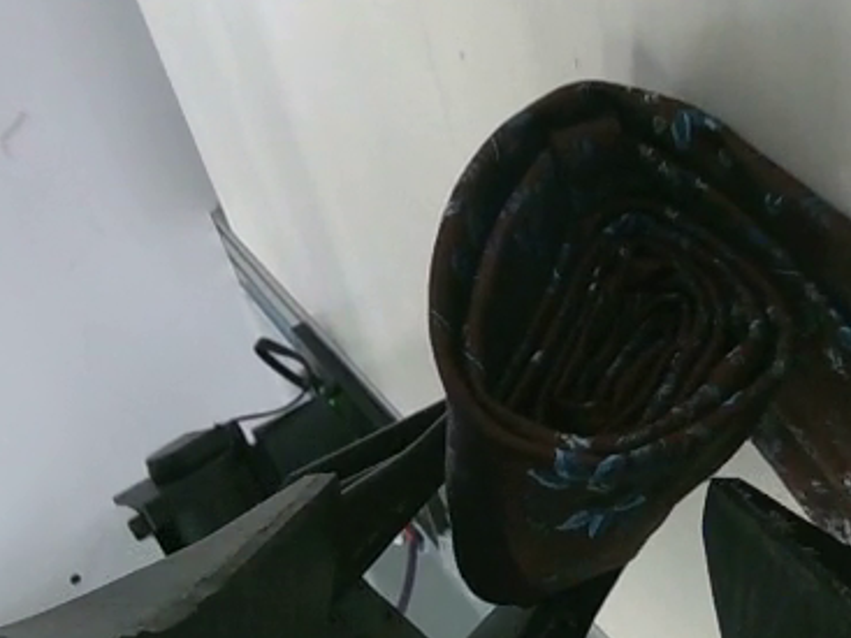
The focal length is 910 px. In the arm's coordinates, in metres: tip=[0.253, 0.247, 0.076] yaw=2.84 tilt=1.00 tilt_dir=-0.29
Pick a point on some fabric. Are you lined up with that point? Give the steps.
Fabric: pixel (652, 302)
Where the gripper would land, going straight down: (815, 305)
Offset right in the image ≈ -0.011 m
Offset up in the image ≈ 0.010 m
Image right, in the arm's axes = (cos(yaw), sin(yaw)) = (cos(2.84), sin(2.84)) = (-0.955, 0.297)
Image up, in the arm's axes = (-sin(yaw), cos(yaw)) = (-0.297, -0.955)
Move = offset right × image right + offset up × image up = -0.011 × (-0.955, 0.297) + 0.010 × (-0.297, -0.955) = (0.008, -0.013) m
Goal = tip + move = (0.253, 0.247) + (0.008, -0.013) = (0.261, 0.234) m
Distance to move = √(0.008² + (-0.013)²) = 0.015 m
Lined up (within 0.02 m)? 0.015 < 0.02, so yes
